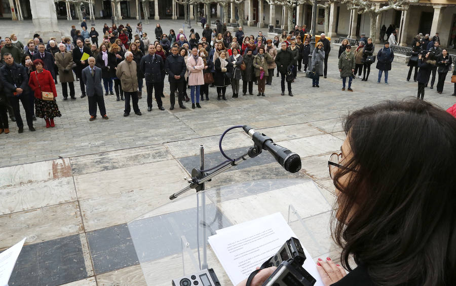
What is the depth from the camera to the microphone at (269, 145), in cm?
215.6
